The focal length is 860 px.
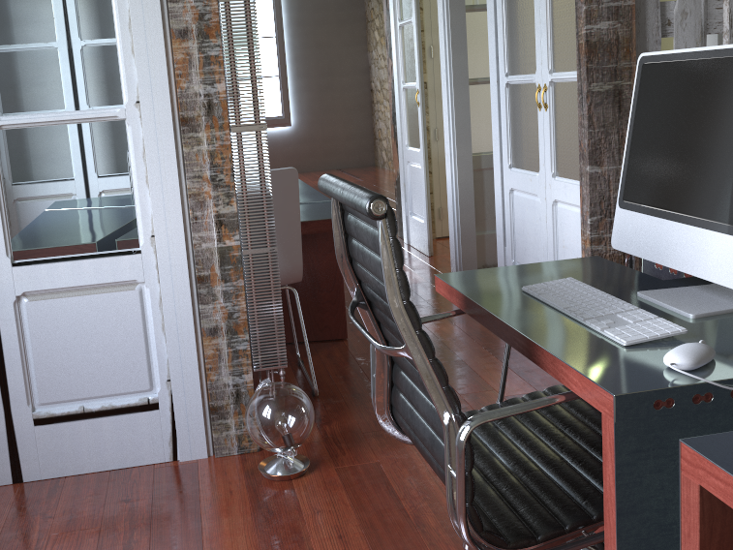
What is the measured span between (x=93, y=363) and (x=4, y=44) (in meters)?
1.04

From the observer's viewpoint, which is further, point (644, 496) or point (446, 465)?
point (446, 465)

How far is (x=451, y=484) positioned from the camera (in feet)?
4.74

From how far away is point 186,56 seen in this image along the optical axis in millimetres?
2610

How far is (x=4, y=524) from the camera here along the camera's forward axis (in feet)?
8.29

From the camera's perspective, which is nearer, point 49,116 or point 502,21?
point 49,116

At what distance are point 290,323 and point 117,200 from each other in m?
1.29

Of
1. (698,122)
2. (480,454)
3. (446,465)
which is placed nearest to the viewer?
(446,465)

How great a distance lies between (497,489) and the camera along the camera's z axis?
1.65 metres

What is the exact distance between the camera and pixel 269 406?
103 inches

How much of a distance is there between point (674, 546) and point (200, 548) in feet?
4.57

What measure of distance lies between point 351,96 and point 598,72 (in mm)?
9854

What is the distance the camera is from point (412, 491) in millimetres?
2584

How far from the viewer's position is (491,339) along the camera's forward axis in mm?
3995

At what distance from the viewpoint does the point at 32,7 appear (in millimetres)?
2520

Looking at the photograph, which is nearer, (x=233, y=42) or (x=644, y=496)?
(x=644, y=496)

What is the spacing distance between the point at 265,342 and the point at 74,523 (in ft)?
2.61

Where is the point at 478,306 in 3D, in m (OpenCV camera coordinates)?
(0.23, 0.06, 1.79)

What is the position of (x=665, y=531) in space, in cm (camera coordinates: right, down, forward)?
(44, 38, 131)

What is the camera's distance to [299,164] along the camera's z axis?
12.5 metres

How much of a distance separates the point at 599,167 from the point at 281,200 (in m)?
1.13

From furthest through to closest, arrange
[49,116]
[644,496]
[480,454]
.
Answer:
1. [49,116]
2. [480,454]
3. [644,496]

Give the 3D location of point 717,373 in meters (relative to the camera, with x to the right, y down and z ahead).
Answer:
(0.52, 0.15, 1.31)
